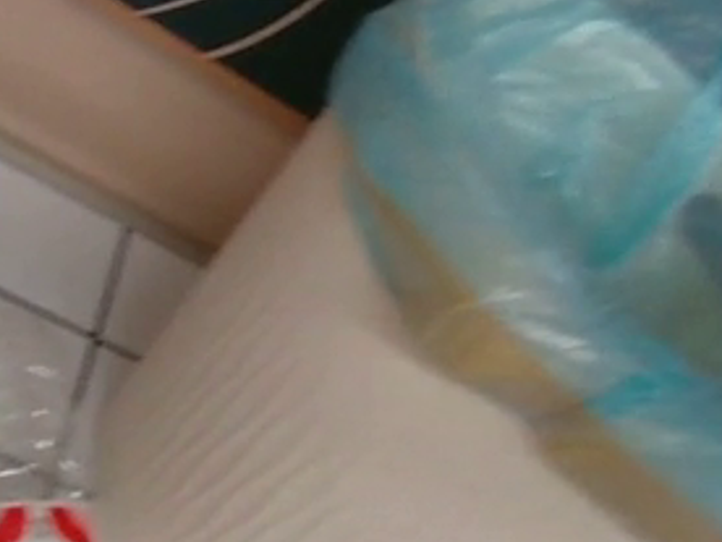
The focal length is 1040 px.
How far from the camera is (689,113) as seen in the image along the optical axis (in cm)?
50.7

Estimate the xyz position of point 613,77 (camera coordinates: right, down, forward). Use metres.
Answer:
(0.115, -0.088, 0.492)

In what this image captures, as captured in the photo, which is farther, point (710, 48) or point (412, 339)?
point (710, 48)

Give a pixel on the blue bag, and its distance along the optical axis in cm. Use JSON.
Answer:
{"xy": [631, 226], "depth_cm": 52.6}

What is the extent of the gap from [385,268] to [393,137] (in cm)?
4.3

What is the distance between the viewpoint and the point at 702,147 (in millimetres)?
511

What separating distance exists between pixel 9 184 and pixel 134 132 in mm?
89

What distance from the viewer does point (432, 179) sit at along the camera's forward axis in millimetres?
330

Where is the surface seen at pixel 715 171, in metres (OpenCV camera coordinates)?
(0.169, -0.046, 0.514)

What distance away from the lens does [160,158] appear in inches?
26.78

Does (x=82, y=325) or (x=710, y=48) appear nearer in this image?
(x=710, y=48)

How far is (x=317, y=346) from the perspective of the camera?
38.0 cm

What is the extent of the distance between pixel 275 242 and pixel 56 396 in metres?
0.203

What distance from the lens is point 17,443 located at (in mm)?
515

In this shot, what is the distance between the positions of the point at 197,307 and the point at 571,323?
212 millimetres

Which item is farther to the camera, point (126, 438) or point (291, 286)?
point (126, 438)

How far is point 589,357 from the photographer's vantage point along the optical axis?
0.311 metres

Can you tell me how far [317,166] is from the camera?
40.1 cm
